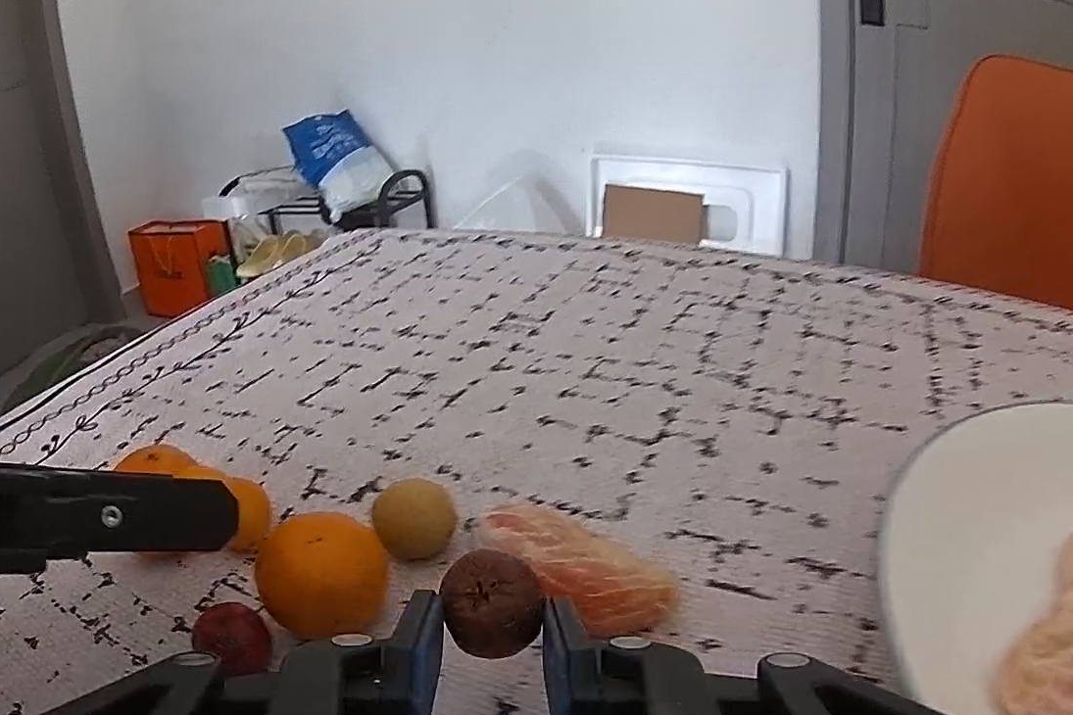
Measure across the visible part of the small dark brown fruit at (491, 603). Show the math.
True span ≈ 2.0 cm
Opposite edges: (491, 549), (491, 658)
Span in pixels = 658 - 549 = 109 px
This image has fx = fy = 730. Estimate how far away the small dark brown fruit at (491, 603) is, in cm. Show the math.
Depth = focal length · true span / span in pixels = 730 · 2.0 / 109 = 13.4 cm
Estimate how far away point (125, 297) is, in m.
2.468
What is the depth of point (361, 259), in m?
0.497
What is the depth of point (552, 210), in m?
1.665
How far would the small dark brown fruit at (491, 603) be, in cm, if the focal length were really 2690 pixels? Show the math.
Depth = focal length · true span / span in pixels = 2690 · 2.0 / 109 = 49.4 cm
